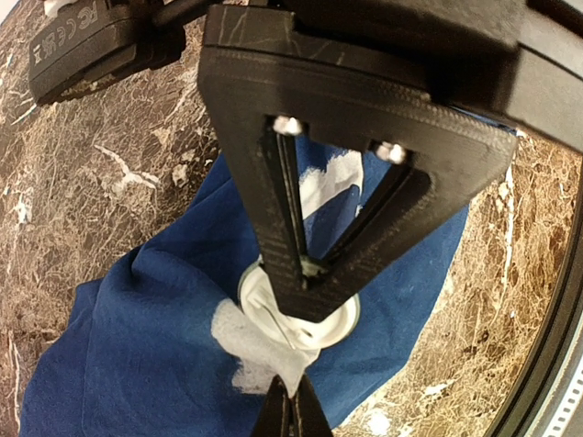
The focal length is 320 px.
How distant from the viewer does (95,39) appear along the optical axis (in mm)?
61

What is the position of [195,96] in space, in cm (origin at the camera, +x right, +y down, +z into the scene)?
(-7.4, -9.4, 22.2)

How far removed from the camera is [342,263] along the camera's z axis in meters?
0.084

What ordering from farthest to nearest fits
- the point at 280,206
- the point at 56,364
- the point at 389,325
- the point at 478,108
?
the point at 389,325 > the point at 56,364 > the point at 280,206 > the point at 478,108

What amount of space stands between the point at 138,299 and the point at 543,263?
1.011ft

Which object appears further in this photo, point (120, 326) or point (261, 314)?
point (120, 326)

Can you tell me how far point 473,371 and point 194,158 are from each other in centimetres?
27.5

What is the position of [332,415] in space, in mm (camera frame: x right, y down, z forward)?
(27, 124, 171)

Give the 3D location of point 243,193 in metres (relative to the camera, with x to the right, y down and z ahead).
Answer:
(-0.011, -0.006, 0.075)

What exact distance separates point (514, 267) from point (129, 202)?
0.311m

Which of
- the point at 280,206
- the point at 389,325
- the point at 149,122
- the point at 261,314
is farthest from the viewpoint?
the point at 149,122

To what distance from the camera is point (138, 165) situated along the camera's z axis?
0.707 feet

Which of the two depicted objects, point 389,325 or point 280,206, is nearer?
point 280,206

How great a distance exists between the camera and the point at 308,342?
106 millimetres

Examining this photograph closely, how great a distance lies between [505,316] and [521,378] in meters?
0.071

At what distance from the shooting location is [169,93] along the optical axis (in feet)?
0.729

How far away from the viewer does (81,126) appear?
0.218 metres

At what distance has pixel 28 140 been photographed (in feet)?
0.706

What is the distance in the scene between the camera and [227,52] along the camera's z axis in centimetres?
5.1

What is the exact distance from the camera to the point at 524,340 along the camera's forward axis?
209mm

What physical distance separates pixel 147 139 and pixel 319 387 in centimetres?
21.2

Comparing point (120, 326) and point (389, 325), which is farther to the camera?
point (389, 325)

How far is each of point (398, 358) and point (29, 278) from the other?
0.300 meters
